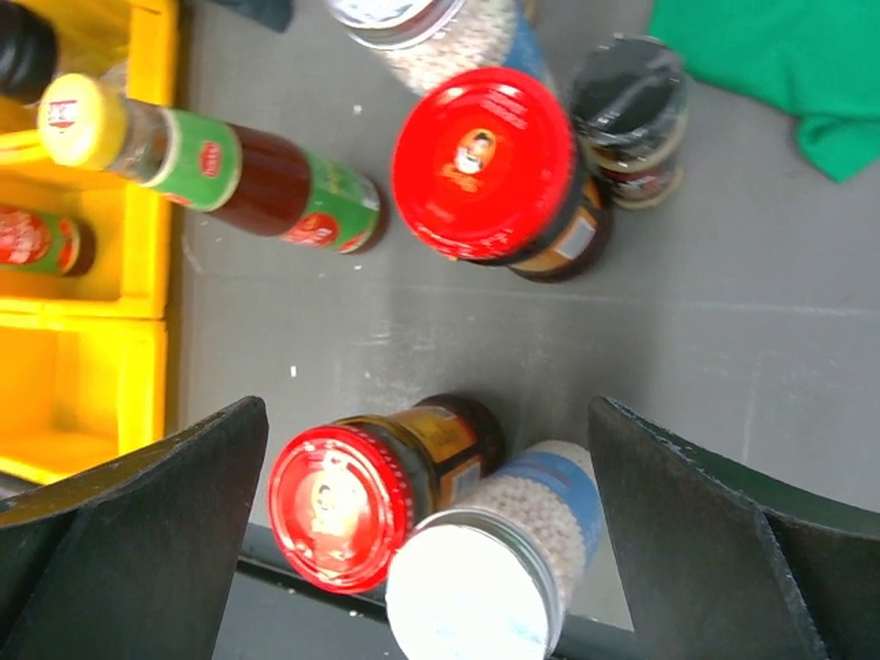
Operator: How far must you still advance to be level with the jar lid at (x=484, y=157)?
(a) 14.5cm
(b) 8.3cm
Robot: b
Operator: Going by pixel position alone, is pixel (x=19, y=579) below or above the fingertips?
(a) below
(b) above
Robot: a
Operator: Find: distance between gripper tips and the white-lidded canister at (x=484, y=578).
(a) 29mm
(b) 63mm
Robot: b
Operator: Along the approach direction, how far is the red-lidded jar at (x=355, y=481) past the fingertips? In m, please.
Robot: 0.008m
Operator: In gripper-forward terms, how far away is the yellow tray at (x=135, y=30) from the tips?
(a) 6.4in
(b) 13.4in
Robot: b
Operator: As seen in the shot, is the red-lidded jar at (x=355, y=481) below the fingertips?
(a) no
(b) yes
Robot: b
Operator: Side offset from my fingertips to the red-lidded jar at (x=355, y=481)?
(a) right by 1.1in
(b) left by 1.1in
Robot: b
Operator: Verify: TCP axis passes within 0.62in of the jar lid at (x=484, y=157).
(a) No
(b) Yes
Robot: a
